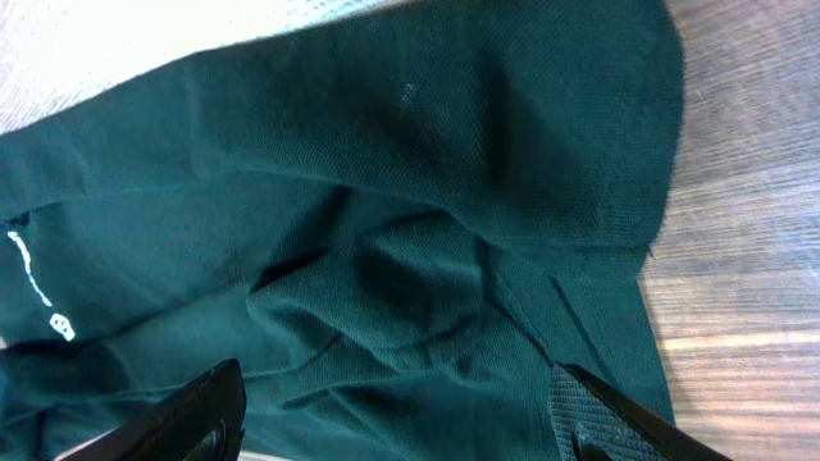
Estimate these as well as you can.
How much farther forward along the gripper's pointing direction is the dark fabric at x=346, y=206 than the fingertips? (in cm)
7.6 centimeters
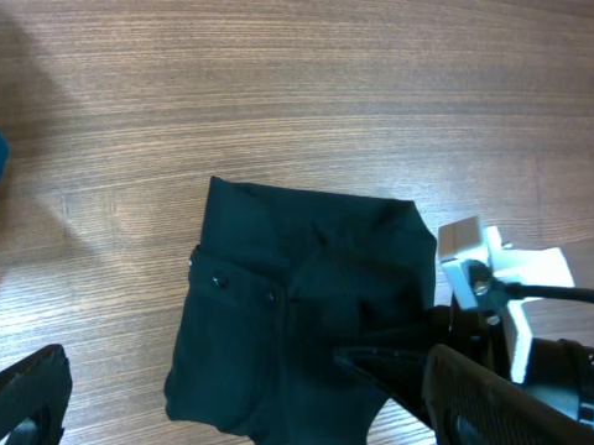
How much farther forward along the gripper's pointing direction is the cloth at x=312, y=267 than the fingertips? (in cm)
17.4 centimeters
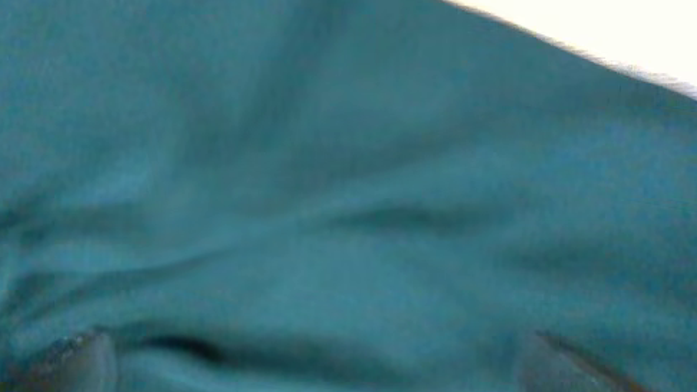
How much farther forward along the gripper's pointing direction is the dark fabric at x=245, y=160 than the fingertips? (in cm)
12.2 centimeters
